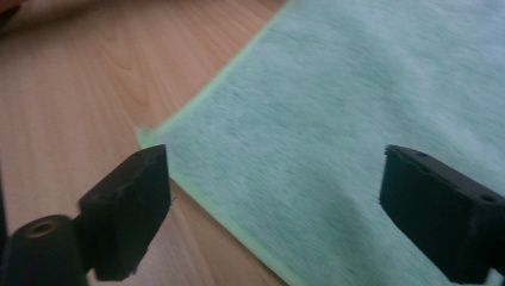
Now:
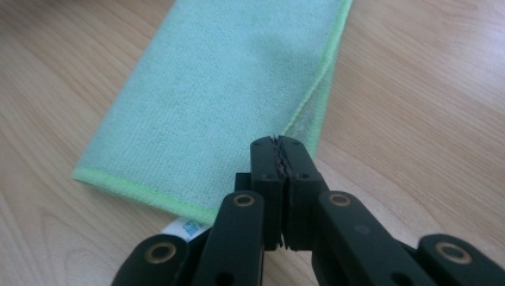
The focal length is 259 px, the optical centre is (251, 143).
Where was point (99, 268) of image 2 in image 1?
out of view
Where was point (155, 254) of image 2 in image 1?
on the gripper
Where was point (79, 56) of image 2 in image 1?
[292, 105]
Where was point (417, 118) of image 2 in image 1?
out of view
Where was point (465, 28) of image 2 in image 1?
out of view
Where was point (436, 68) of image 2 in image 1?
out of view
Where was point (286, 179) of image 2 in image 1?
on the gripper
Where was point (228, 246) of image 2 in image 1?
on the gripper
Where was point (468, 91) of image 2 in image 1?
out of view
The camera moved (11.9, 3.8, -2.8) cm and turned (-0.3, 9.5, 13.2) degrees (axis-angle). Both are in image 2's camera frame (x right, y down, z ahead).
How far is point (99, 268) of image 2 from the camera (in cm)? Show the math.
Same point in image 1: out of view, so can't triangulate
Depth by eye ≈ 12.7 cm
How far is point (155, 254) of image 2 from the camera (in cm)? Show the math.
Same point in image 1: it moves with the camera, so can't triangulate
Depth by eye ≈ 5.5 cm
